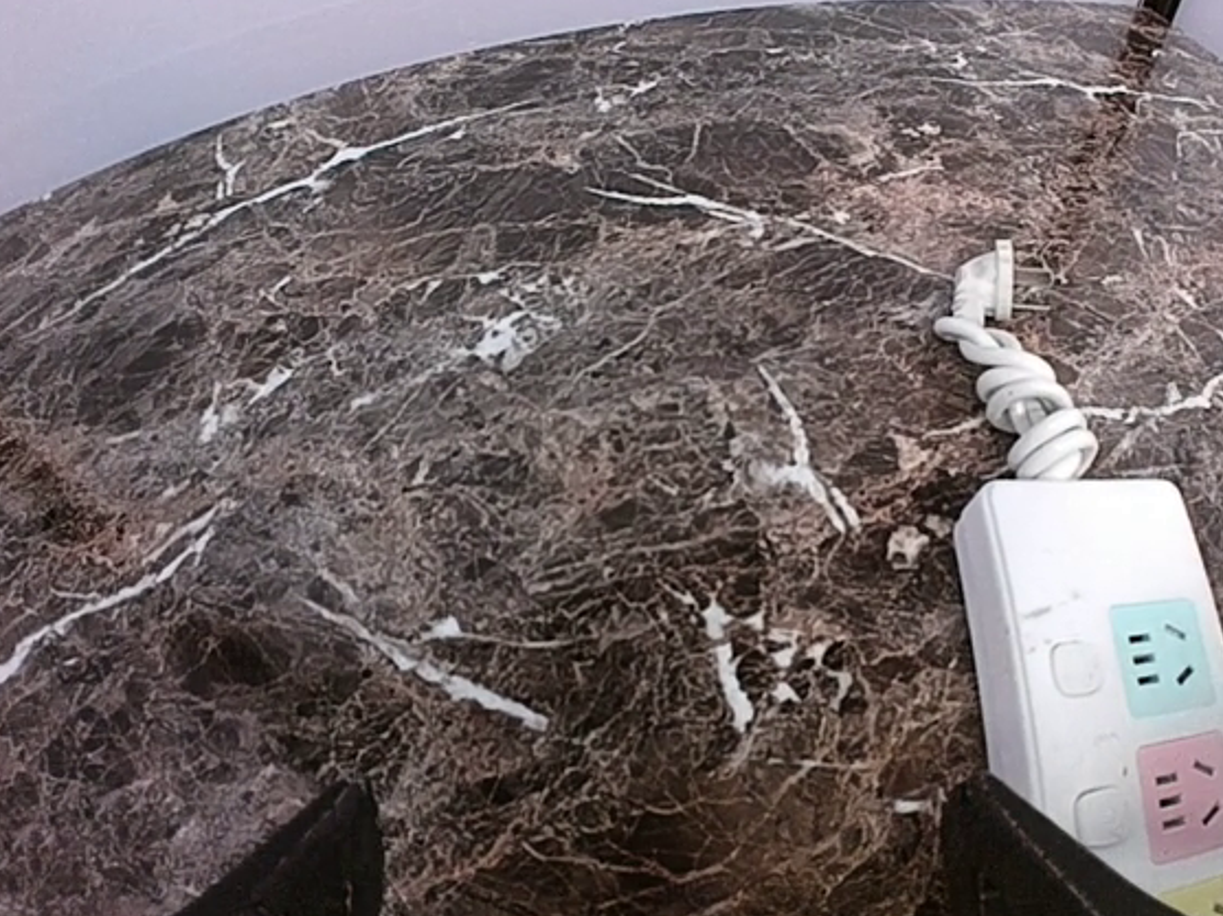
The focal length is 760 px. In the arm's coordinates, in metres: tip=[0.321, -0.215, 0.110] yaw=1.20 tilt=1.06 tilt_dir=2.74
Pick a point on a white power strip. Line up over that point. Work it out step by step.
White power strip: at (1109, 706)
Where the gripper would land: (651, 869)
Offset right in the image: about 0.121 m
Offset up in the image: about 0.029 m
Image right, in the arm's axes = (cos(yaw), sin(yaw)) = (cos(1.20), sin(1.20)) = (0.362, 0.932)
Image up, in the arm's axes = (-sin(yaw), cos(yaw)) = (-0.932, 0.362)
Move = offset right * image right + offset up * image up = 0.121 * (0.362, 0.932) + 0.029 * (-0.932, 0.362) = (0.017, 0.123) m
New position = tip + move = (0.321, -0.215) + (0.017, 0.123) = (0.338, -0.092) m
Length of the move = sqrt(0.017^2 + 0.123^2) = 0.124 m
Already lined up (within 0.02 m)? 0.124 >= 0.02, so no
